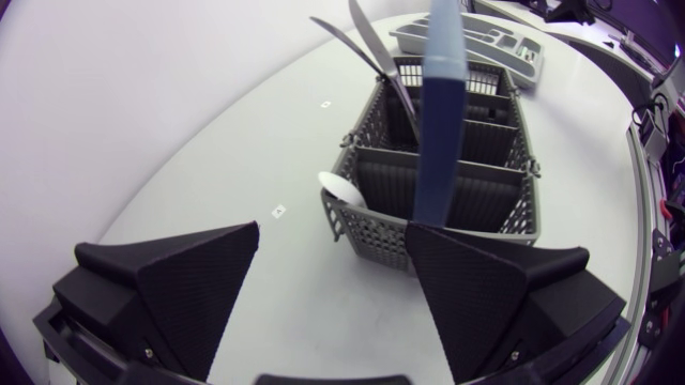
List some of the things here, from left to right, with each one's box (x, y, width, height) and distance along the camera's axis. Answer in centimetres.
1. white plastic spoon: [318, 172, 49, 37]; 16.1 cm
2. gray plastic cutlery basket: [321, 57, 218, 214]; 15.9 cm
3. gray cutlery tray: [390, 14, 154, 74]; 44.2 cm
4. blue plastic utensil: [413, 0, 55, 227]; 7.0 cm

